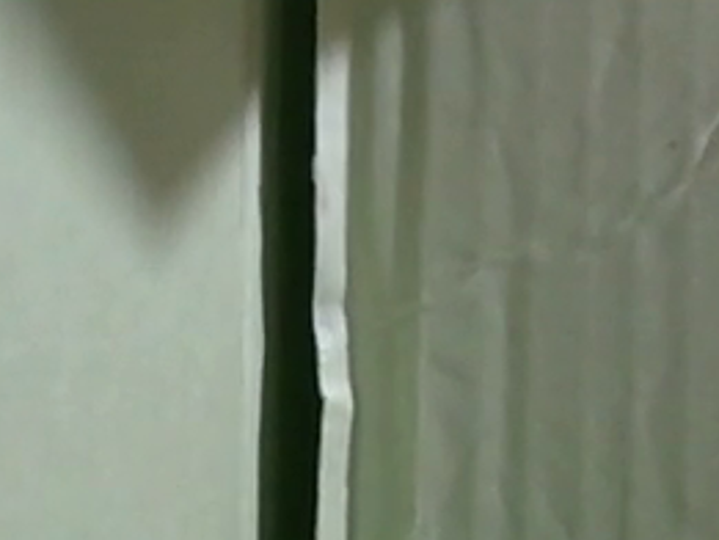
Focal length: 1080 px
Query: how far is it pixel (560, 73) to pixel (566, 403)
I need it in centimetres. Round it. Just the number.
Result: 2
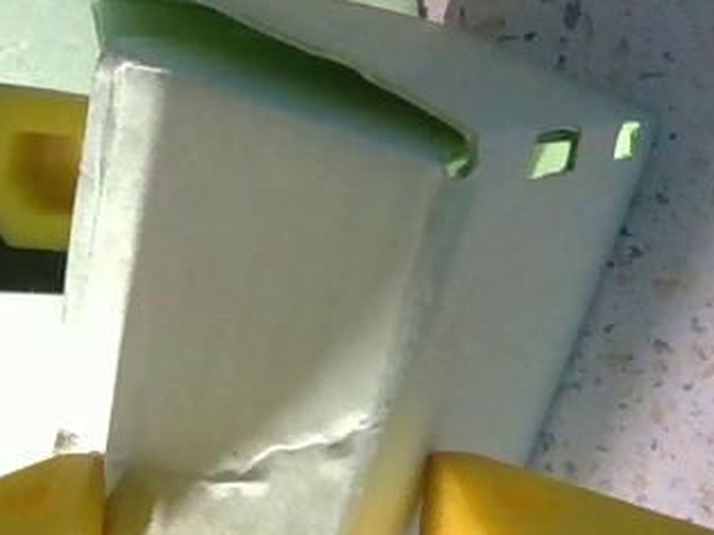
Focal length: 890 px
Query: how far is it pixel (318, 366) to pixel (624, 506)
I need it in centimetres. Round it. Just the number.
Result: 3
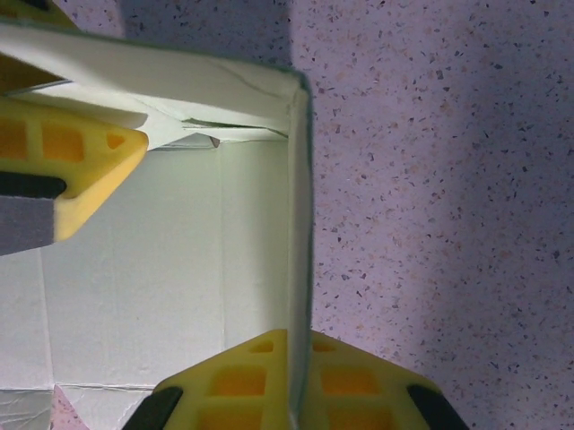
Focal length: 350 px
Query: how far is it pixel (110, 138) to pixel (69, 298)
I need it in centimetres. Round it. Just the number.
Result: 14
